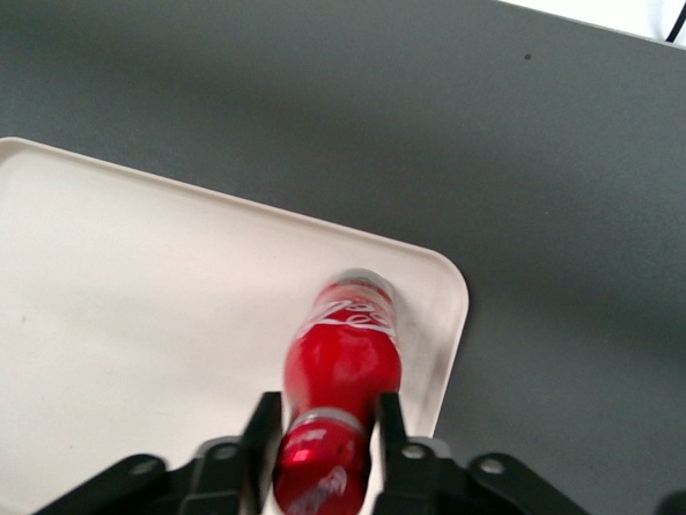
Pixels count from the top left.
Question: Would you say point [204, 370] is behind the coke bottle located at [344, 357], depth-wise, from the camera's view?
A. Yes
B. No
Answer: A

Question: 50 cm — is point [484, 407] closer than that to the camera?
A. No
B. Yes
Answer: B

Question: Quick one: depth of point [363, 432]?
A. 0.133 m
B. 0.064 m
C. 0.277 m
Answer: A

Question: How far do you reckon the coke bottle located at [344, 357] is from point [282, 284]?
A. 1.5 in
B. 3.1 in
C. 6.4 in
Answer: C

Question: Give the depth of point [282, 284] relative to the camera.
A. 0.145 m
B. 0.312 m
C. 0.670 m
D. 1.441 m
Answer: B

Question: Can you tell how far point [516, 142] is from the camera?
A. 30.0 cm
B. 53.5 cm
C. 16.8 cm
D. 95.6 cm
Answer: A

